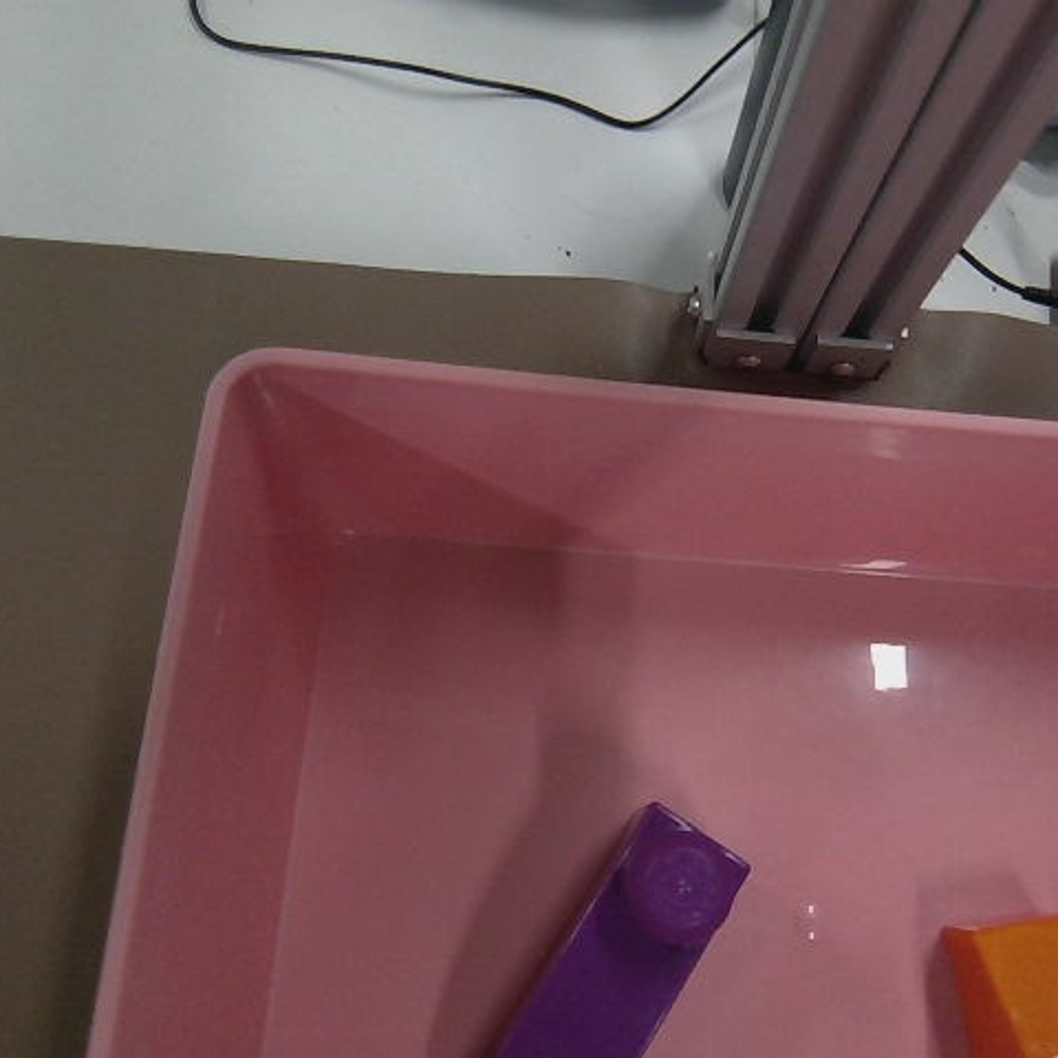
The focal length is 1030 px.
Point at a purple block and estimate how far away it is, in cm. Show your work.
Location: (600, 1001)
Opposite edges: (573, 928), (677, 991)
Size in the image = √((677 - 573)² + (991 - 928)²) = 122 px
Actual size ≈ 3.1 cm
Distance = focal length × actual size / size in the image = 1030 × 3.1 / 122 = 26.2 cm
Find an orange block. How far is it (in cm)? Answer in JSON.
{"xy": [1037, 997], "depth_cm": 27.4}
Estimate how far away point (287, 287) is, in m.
0.359
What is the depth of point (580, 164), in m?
0.521
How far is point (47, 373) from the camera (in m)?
0.341
